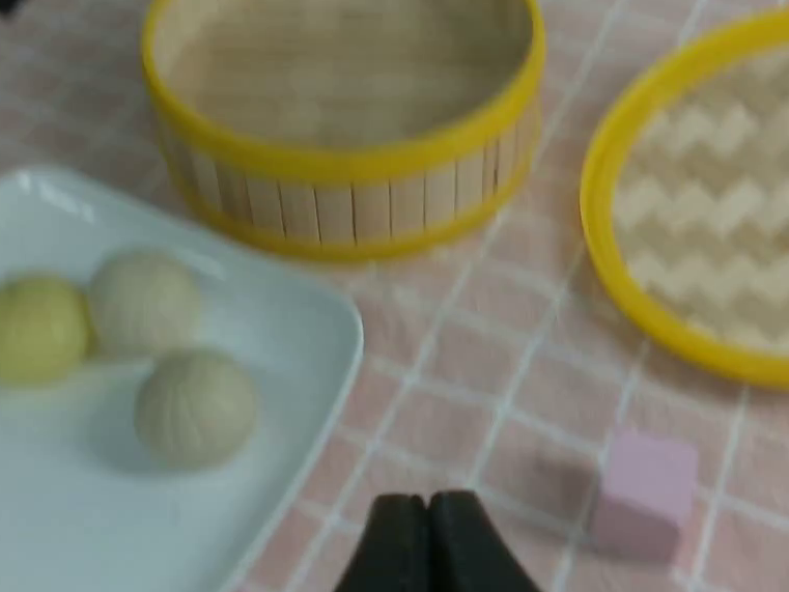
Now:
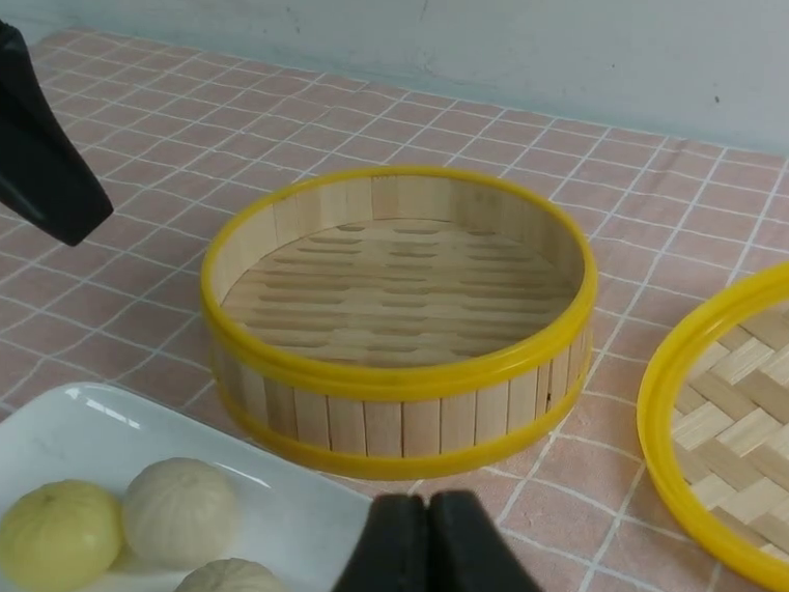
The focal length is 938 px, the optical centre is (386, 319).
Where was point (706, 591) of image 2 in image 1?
[635, 364]
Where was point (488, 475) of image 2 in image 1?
[438, 259]
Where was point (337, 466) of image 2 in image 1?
[292, 253]
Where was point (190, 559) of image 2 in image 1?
[156, 346]
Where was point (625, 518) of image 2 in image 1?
[565, 296]
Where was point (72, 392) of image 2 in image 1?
[23, 181]
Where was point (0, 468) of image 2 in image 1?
out of view
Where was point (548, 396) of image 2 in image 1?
[495, 175]
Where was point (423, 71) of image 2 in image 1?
out of view
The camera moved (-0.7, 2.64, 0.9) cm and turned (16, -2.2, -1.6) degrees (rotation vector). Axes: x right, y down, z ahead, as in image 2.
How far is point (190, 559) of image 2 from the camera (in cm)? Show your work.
Same point in image 1: (156, 346)
Lens distortion: small
With the camera's turn undone = (156, 346) rotated by (-16, 2.2, 1.6) degrees = (180, 610)
Shift in y = 610 - 559 = 51 px
Pixels from centre = 610 - 319 = 291 px
Depth = (focal length * move down - pixels from centre * move ahead) / shift = (938 * 2.64 - 291 * 0.9) / 51 = (2476.32 - 261.9) / 51 = 2214.42 / 51 = 43.4 cm
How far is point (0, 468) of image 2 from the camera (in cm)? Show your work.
Same point in image 1: out of view, so can't triangulate
Estimated depth ~ 48.7 cm
